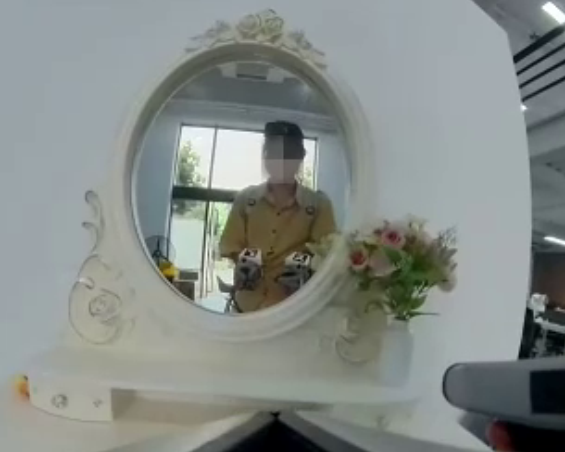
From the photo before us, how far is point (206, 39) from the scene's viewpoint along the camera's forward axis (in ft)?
1.746

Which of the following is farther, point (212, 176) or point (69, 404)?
point (212, 176)

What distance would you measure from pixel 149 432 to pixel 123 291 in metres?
0.262

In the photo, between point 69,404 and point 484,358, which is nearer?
point 69,404

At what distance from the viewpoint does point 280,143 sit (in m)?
0.585

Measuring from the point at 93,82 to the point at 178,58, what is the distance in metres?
0.203

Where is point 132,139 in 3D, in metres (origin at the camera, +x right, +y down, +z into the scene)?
(-0.290, -0.176, 0.504)

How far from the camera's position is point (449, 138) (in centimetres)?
65.1

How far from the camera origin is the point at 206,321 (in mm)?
489

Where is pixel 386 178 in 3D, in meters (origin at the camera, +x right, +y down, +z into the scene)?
(0.222, -0.104, 0.589)

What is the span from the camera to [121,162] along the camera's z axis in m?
0.490

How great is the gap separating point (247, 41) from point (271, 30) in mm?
56

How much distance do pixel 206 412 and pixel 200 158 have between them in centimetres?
50.4

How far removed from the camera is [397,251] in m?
0.415

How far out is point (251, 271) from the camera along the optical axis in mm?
544

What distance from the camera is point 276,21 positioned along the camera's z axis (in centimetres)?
54.9

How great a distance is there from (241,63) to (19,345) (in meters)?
0.789

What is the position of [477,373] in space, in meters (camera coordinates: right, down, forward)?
(0.109, 0.077, 0.124)

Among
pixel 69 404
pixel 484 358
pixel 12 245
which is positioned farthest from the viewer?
pixel 484 358

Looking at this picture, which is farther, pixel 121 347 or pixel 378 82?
pixel 378 82

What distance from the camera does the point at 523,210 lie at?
713 millimetres

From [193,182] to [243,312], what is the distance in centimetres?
28.0

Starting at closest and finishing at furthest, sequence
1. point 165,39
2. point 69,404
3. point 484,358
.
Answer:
point 69,404, point 165,39, point 484,358
